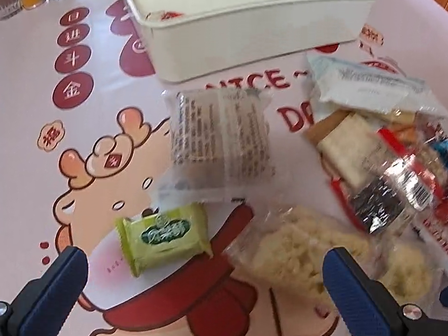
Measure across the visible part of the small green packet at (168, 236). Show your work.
Real span ≈ 6.6 cm
Edge pixels: (122, 249), (207, 227)
Span in pixels = sqrt((207 - 122)^2 + (249 - 227)^2) = 88 px
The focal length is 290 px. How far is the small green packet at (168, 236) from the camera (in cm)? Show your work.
Distance from the camera = focal length * real span / span in pixels = 290 * 6.6 / 88 = 21.8 cm
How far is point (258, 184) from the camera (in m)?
0.207
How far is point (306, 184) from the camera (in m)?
0.237
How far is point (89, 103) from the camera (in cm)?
29.4
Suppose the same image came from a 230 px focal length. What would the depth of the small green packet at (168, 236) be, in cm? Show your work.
Distance from the camera = focal length * real span / span in pixels = 230 * 6.6 / 88 = 17.2 cm
